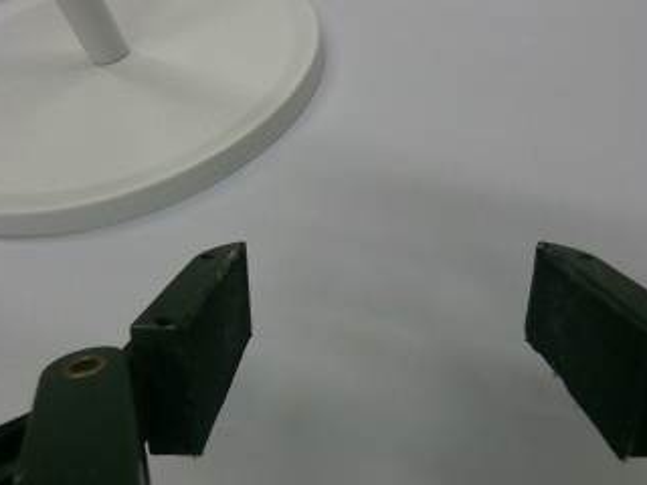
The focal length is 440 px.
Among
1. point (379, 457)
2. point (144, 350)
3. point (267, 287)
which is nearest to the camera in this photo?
point (144, 350)

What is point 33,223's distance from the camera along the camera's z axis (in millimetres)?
159

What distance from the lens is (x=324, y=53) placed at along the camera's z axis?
0.21 meters

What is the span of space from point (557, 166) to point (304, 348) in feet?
0.37

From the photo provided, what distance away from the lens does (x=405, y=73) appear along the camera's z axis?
19.8 centimetres

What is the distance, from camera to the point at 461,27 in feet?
0.71

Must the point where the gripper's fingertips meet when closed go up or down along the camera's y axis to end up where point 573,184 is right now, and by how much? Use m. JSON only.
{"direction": "up", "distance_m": 0.027}

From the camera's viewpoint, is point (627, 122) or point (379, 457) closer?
point (379, 457)

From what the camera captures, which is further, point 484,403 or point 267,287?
point 267,287

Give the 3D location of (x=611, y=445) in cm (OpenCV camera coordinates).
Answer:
(4.7, 3.3, 6.8)

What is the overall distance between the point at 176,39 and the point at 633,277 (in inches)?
8.57

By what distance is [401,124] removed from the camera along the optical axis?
177mm

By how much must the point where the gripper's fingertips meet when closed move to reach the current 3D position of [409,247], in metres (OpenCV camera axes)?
(0.012, -0.005, 0.030)

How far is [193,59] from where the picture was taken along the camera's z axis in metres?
0.20

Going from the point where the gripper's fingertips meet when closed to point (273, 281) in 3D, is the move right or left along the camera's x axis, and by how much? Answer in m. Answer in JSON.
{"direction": "left", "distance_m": 0.031}

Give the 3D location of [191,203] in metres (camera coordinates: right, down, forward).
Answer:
(-0.048, -0.014, 0.164)

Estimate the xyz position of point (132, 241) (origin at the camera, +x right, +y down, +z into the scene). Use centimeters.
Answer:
(-6.6, 0.0, 15.6)

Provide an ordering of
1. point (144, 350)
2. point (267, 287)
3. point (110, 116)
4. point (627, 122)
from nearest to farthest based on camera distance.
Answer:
point (144, 350) < point (267, 287) < point (627, 122) < point (110, 116)

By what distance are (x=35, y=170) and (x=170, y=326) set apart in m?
0.14

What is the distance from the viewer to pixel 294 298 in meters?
0.14

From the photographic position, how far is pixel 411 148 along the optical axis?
0.17m

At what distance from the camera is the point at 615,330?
6.6 cm

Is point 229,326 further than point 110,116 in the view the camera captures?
No

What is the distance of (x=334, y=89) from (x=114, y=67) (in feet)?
0.34

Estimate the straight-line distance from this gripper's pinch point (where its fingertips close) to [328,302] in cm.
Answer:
2.8

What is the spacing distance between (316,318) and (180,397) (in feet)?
0.22

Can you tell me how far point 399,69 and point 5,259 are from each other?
17.3 cm
